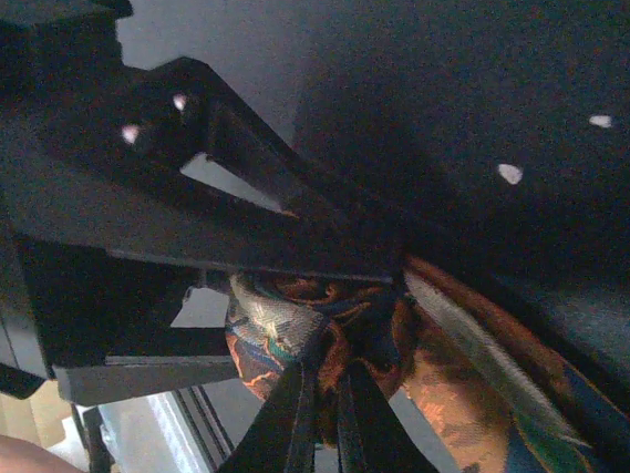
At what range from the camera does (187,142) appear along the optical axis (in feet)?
0.366

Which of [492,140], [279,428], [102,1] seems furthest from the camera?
[102,1]

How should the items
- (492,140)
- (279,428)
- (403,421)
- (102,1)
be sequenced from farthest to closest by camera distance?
(403,421)
(102,1)
(492,140)
(279,428)

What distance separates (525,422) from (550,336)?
0.017m

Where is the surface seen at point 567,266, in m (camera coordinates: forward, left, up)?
(0.079, -0.047, -0.006)

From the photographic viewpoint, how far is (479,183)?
3.50 inches

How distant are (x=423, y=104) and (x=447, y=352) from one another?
5.5 centimetres

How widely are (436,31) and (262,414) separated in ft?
0.261

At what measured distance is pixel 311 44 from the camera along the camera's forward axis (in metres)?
0.117

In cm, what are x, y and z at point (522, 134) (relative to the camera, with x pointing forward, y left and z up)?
(8.0, -3.8, 1.9)

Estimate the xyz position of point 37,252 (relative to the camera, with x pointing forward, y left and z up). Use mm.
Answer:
(89, 58, -3)

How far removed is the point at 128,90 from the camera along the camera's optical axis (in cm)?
9.3

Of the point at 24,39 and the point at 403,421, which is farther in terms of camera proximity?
the point at 403,421

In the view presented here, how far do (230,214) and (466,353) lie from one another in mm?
57

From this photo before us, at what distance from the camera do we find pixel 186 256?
3.39 inches

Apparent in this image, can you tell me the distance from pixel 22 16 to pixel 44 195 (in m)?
0.042

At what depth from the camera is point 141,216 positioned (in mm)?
80

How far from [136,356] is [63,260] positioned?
0.098ft

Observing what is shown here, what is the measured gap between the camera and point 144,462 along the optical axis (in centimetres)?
46.5

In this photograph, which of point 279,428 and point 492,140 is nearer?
point 279,428

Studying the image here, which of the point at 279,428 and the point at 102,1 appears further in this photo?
the point at 102,1

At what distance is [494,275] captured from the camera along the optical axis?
92 mm

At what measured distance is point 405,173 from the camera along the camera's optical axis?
103mm
